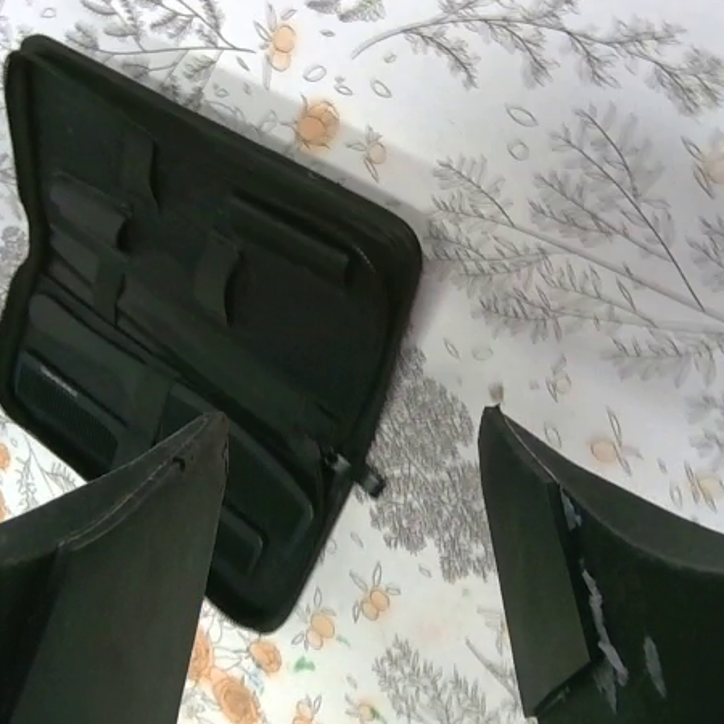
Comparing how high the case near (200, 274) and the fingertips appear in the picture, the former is higher.
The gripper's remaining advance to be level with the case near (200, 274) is 109 mm.
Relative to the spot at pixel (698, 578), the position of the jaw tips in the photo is higher.
